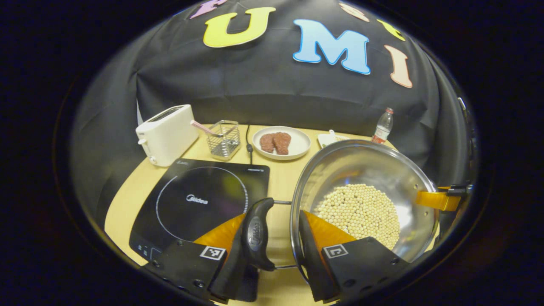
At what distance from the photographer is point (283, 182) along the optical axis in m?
0.355

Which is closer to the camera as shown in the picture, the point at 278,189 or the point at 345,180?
the point at 345,180

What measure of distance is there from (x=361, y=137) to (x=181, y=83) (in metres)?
0.960

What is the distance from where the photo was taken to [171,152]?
0.358 meters

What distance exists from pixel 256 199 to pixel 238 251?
0.180m

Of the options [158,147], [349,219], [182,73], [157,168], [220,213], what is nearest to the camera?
[349,219]

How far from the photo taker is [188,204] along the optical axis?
0.712 ft

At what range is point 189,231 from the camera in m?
0.167

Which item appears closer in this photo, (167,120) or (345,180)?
(345,180)

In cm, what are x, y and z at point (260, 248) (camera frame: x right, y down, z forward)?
(-1.0, 8.1, 8.0)

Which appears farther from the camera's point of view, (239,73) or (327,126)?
(327,126)

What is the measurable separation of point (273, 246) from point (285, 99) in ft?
1.863

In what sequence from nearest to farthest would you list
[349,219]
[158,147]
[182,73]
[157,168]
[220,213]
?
1. [349,219]
2. [220,213]
3. [158,147]
4. [157,168]
5. [182,73]

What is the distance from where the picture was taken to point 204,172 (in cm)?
29.7

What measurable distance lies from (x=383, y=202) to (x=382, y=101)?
580 mm

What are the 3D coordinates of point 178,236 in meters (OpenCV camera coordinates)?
(-0.167, 0.162, 0.152)

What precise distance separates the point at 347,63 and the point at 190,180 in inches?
28.65

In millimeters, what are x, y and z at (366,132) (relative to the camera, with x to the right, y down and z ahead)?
(485, -131, 578)

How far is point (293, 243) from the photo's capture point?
8.6 centimetres

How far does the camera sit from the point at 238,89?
51.0 centimetres

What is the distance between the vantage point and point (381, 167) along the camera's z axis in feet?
0.665

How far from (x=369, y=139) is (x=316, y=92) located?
0.386 m

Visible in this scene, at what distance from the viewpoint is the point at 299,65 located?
16.78 inches
